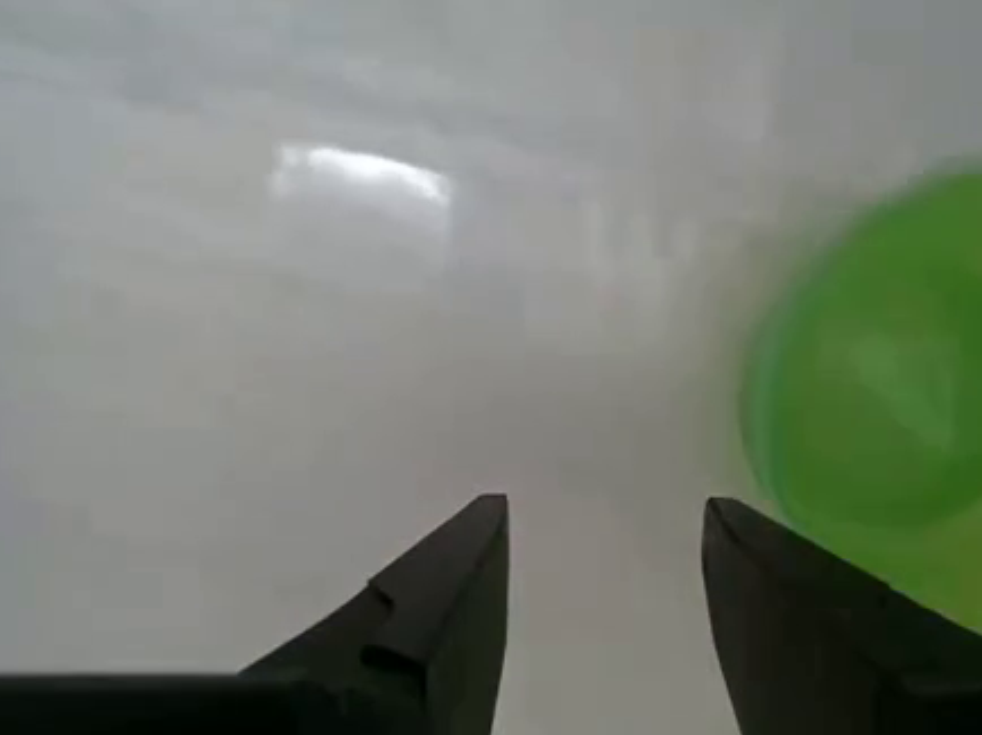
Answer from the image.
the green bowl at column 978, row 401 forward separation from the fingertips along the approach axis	11.8 cm.
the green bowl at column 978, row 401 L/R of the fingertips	Right.
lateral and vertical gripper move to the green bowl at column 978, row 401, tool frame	Right 13.1 cm, then down 2.4 cm.
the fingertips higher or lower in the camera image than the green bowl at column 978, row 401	Lower.
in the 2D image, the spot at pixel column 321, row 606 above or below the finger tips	Below.
